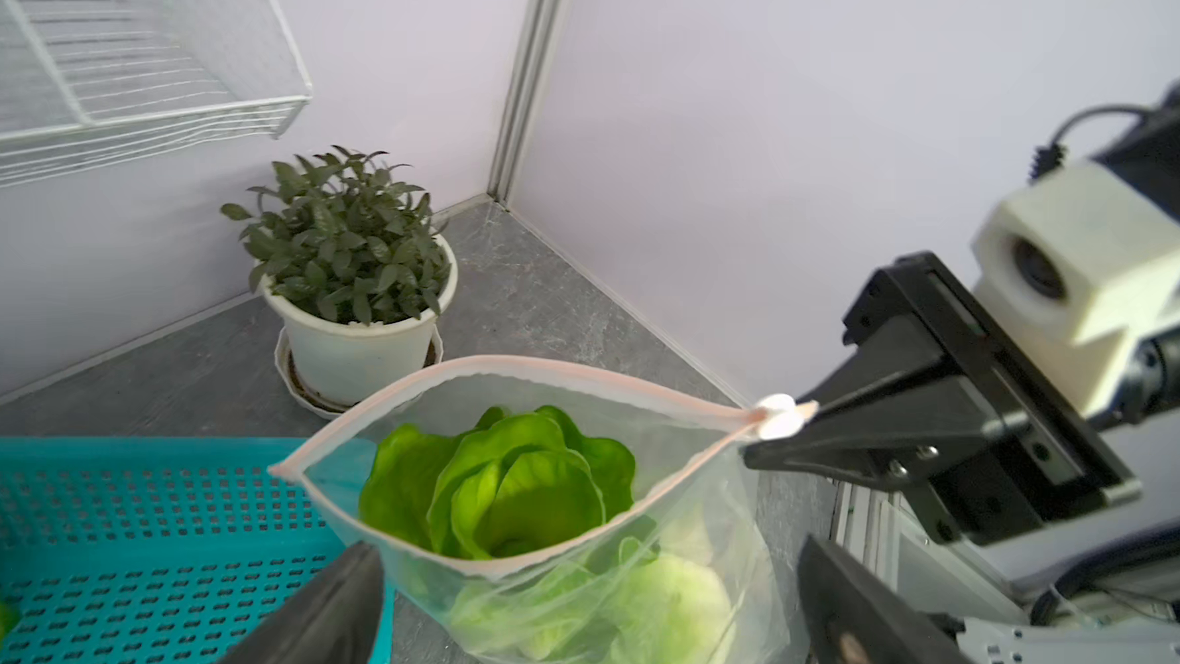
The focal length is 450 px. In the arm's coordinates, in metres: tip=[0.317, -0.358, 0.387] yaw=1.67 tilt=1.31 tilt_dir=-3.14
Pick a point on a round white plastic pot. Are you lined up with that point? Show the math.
Round white plastic pot: pixel (349, 359)
Going straight down, the gripper lands: below the image
Gap right in the image ≈ -0.132 m
Gap up in the image ≈ 0.236 m
Image right, in the arm's axes = (cos(yaw), sin(yaw)) = (cos(1.67), sin(1.67)) = (-0.099, 0.995)
Image up, in the arm's axes = (-sin(yaw), cos(yaw)) = (-0.995, -0.099)
Move = gap right × image right + gap up × image up = -0.132 × (-0.099, 0.995) + 0.236 × (-0.995, -0.099) = (-0.222, -0.155) m
Goal = tip + move = (0.317, -0.358) + (-0.222, -0.155) = (0.095, -0.513) m
Length of the move = √((-0.222)² + (-0.155)²) = 0.271 m
Lined up (within 0.02 m)? 0.271 ≥ 0.02, so no
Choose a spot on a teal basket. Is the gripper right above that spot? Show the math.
Teal basket: pixel (141, 544)
Going straight down, the gripper lands: below the image
Gap right in the image ≈ -0.230 m
Gap up in the image ≈ 0.099 m
Image right, in the arm's axes = (cos(yaw), sin(yaw)) = (cos(1.67), sin(1.67)) = (-0.099, 0.995)
Image up, in the arm's axes = (-sin(yaw), cos(yaw)) = (-0.995, -0.099)
Move = gap right × image right + gap up × image up = -0.230 × (-0.099, 0.995) + 0.099 × (-0.995, -0.099) = (-0.076, -0.239) m
Goal = tip + move = (0.317, -0.358) + (-0.076, -0.239) = (0.241, -0.597) m
Length of the move = √((-0.076)² + (-0.239)²) = 0.251 m
Lined up (within 0.02 m)? 0.251 ≥ 0.02, so no
